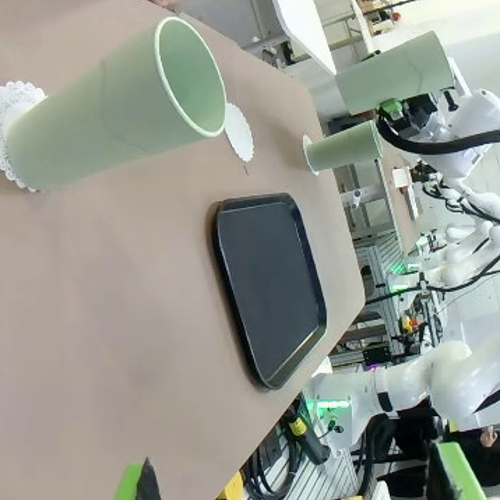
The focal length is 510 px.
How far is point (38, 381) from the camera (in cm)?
32.8
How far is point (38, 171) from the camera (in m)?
0.34
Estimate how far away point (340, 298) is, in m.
1.09
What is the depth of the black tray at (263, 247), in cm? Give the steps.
True size ≈ 26.0 cm
Opposite edges: (248, 198), (296, 366)
Size in pixels = √((296 - 248)² + (366 - 198)²) = 175 px
Distance from the camera = focal length · true size / size in pixels = 510 · 26.0 / 175 = 75.8 cm
